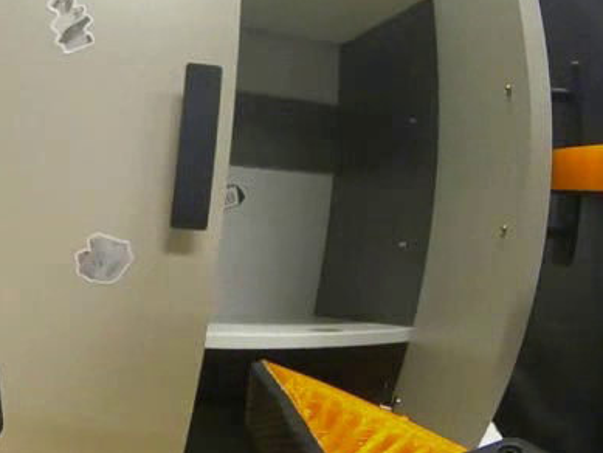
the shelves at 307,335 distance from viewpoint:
494 mm.
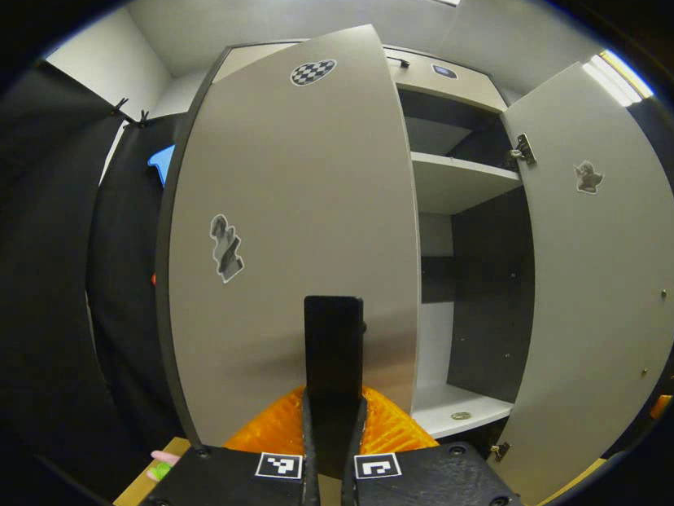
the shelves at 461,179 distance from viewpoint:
346 mm.
